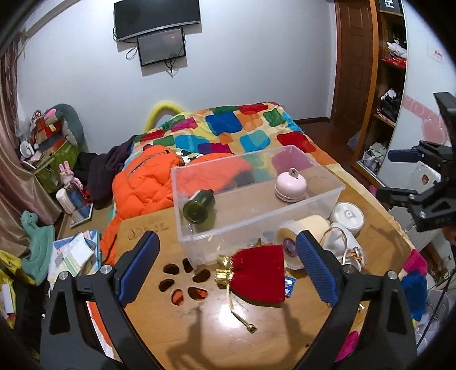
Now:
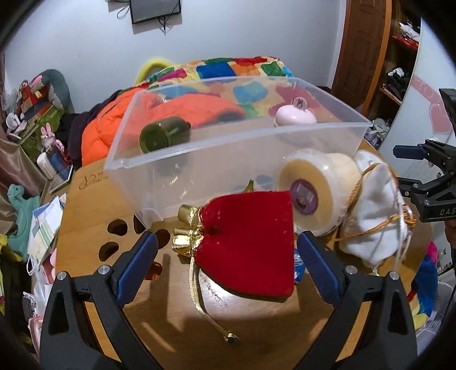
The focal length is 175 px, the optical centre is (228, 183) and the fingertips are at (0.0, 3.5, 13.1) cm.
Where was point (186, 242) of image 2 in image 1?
[224, 276]
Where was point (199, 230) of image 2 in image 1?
[231, 269]
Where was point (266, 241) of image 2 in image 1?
[269, 273]
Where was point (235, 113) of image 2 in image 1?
[245, 172]
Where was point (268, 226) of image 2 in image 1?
[270, 265]
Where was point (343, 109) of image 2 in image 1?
[325, 174]
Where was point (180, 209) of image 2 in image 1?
[218, 257]
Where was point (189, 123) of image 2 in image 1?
[212, 190]
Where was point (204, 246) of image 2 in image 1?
[234, 278]
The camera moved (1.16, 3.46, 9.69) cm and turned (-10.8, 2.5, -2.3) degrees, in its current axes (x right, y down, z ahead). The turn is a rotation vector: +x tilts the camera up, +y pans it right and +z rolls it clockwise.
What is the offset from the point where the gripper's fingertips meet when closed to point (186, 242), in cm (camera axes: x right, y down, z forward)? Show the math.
In image 1: (224, 276)
Lens distortion: noticeable, but triangulation still works here
Corrected for the turn = (224, 276) rotated by (10.8, -2.5, 2.3) degrees = (214, 237)
Shift in x = 214 - 186 = 28 px
Pixels from centre = 214 - 228 = -14 px
Depth = (focal length · move right - pixels from centre · move ahead) / shift = (175 · 1.16 - (-14) · 9.69) / 28 = (203 - (-135.66)) / 28 = 338.66 / 28 = 12.1 cm
Right of the camera ≈ -3.0 cm
Down from the camera ≈ 4.3 cm
From the fingertips = (right, down, depth) - fingertips = (-3.0, 4.3, 12.1) - (0.0, 3.5, 13.1) = (-3.0, 0.8, -1.0) cm
Between the fingers? maybe
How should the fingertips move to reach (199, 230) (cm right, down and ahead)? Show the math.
In image 1: (231, 269)
Lens distortion: small
Corrected for the turn = (231, 269) rotated by (10.8, -2.5, 2.3) degrees = (221, 231)
Shift in x = 221 - 199 = 22 px
Pixels from centre = 221 - 228 = -7 px
Depth = (focal length · move right - pixels from centre · move ahead) / shift = (175 · 1.16 - (-7) · 9.69) / 22 = (203 - (-67.83)) / 22 = 270.83 / 22 = 12.3 cm
Right of the camera = (x - centre x) · depth / focal length = (199 - 228) · 12.3 / 175 = -2.0 cm
Down from the camera = (y - centre y) · depth / focal length = (230 - 183) · 12.3 / 175 = 3.3 cm
From the fingertips = (right, down, depth) - fingertips = (-2.0, 3.3, 12.3) - (0.0, 3.5, 13.1) = (-2.0, -0.2, -0.8) cm
Between the fingers? maybe
